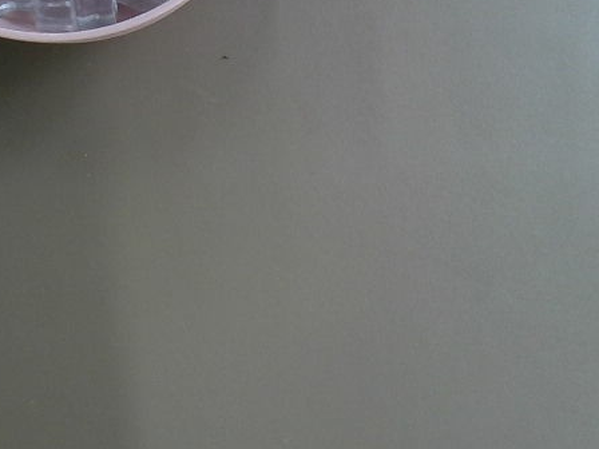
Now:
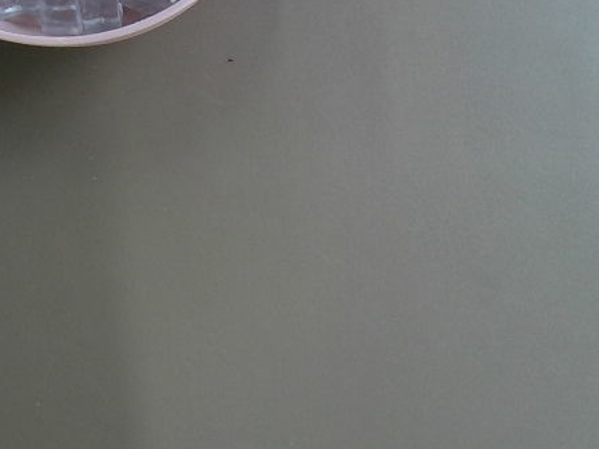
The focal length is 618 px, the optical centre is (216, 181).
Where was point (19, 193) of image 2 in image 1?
[13, 190]
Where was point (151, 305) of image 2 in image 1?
[146, 302]
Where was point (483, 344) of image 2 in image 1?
[477, 341]
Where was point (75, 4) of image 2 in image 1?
[69, 1]
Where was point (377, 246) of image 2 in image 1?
[372, 244]
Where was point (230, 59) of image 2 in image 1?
[225, 57]
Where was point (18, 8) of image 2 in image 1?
[12, 5]
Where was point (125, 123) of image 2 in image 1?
[119, 121]
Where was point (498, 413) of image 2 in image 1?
[491, 411]
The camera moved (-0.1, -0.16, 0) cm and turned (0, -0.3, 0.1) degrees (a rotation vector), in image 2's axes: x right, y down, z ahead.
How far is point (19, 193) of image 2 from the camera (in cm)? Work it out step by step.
In image 1: (13, 190)
Lens distortion: small
Without the rotation = (13, 190) rotated by (0, 0.3, -0.1) degrees = (17, 190)
Parallax in y = 190 - 193 = -3 px, too small to triangulate
Depth ~ 35.8 cm
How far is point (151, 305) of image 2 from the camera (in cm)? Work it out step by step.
In image 1: (146, 302)
Lens distortion: small
Without the rotation = (146, 302) rotated by (0, 0.3, -0.1) degrees = (149, 302)
Parallax in y = 302 - 305 = -3 px, too small to triangulate
Depth ~ 36.0 cm
